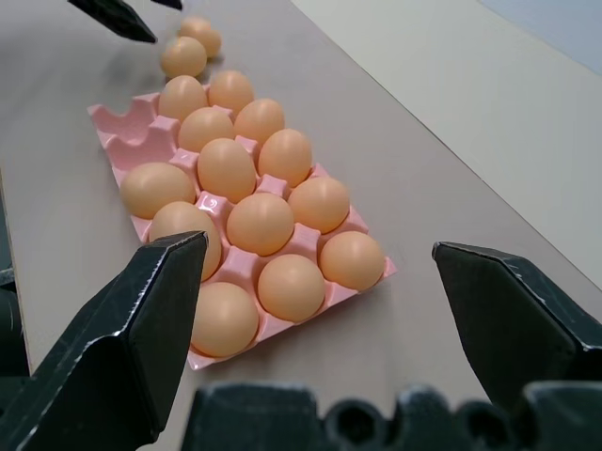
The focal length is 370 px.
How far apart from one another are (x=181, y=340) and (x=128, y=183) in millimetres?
178

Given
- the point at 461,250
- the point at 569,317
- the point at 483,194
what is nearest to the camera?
the point at 569,317

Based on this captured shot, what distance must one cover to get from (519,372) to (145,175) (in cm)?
22.0

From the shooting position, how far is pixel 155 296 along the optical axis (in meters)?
0.065

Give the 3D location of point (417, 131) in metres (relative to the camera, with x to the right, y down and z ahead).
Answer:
(0.126, -0.098, 0.389)

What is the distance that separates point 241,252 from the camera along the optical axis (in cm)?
22.1

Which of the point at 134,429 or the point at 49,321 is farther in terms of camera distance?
the point at 49,321

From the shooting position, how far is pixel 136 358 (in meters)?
0.058

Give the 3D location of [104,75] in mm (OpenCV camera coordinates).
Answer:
(-194, -150, 371)

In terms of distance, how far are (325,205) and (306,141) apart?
6.4 centimetres

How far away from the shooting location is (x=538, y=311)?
6.3 cm

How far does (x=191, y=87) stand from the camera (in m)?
0.308

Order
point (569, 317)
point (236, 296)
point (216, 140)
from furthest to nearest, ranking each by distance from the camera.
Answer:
point (216, 140)
point (236, 296)
point (569, 317)

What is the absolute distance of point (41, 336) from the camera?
0.682ft

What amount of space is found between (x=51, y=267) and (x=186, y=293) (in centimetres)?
20.5

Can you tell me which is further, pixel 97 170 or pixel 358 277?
pixel 97 170

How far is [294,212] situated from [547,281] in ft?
0.622

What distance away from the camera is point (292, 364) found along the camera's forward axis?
214 mm

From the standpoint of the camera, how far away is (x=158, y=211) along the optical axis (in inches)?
8.84

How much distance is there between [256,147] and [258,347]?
0.150 m

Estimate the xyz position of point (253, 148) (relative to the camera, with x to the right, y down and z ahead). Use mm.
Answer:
(-33, -58, 285)

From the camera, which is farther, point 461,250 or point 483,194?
point 483,194

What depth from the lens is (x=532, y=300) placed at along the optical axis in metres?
0.065
